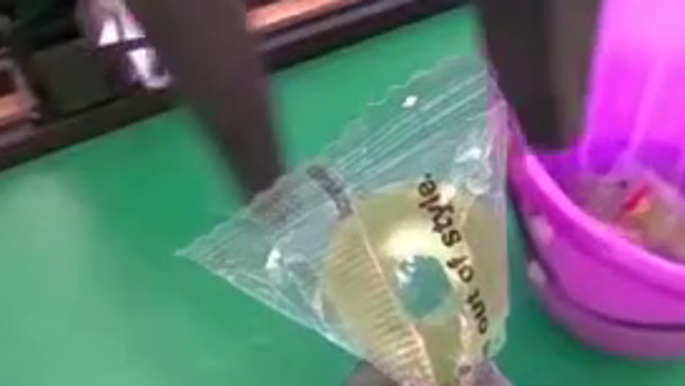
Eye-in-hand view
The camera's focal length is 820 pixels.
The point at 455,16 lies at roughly fifty centimetres from the camera.
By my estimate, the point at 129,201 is forty-five centimetres from the camera.
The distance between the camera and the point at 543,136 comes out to eleven centimetres.
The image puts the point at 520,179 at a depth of twenty-eight centimetres.
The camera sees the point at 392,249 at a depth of ten centimetres.
